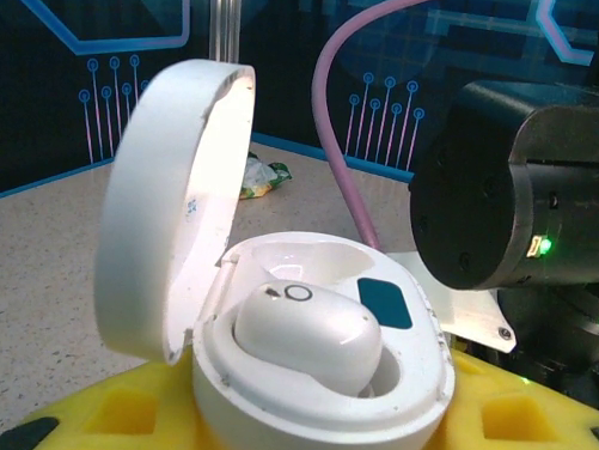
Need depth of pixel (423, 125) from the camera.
28.5 in
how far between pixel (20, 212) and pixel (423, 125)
22.0 in
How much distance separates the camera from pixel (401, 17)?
26.3 in
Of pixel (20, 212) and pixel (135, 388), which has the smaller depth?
Pixel (135, 388)
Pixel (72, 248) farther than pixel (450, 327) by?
9.2 in
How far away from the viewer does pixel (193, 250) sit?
3.3 in
